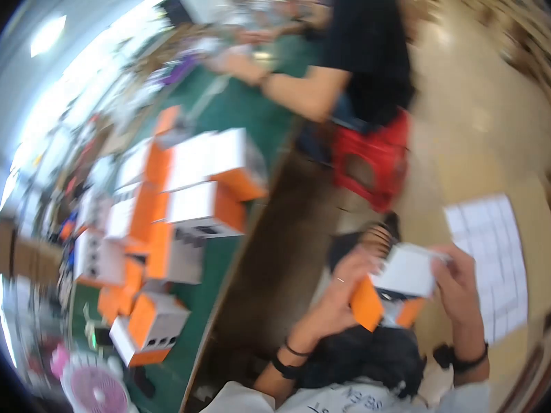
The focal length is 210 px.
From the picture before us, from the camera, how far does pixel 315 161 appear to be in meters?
1.196

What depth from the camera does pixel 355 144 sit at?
804 millimetres

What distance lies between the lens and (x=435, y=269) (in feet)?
0.687

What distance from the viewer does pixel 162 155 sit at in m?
0.425

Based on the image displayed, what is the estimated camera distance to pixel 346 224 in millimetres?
1080

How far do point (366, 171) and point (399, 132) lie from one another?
0.274m

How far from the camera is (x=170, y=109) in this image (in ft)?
1.797

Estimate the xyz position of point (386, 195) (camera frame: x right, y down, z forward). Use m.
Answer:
(0.565, -0.055, 0.971)

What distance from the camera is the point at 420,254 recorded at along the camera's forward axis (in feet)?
0.705

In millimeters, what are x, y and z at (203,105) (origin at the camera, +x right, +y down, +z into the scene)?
(-263, -357, 661)

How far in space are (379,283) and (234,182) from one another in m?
0.284

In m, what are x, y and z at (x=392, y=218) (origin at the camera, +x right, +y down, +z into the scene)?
(0.610, 0.067, 0.986)

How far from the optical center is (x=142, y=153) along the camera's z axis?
1.313ft

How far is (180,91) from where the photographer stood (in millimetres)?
913
